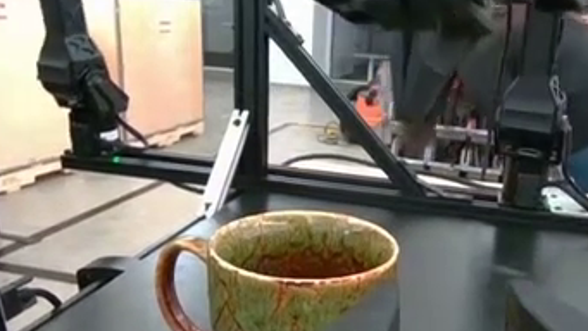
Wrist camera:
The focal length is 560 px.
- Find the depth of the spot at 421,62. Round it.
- 0.3 m.
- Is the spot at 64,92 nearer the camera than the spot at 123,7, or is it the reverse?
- The spot at 64,92.
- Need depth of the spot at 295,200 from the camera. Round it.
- 0.7 m.
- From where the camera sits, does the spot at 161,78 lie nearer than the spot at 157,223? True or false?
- False.
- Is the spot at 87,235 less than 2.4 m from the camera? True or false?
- False.
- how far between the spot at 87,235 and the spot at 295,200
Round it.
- 2.6 m.
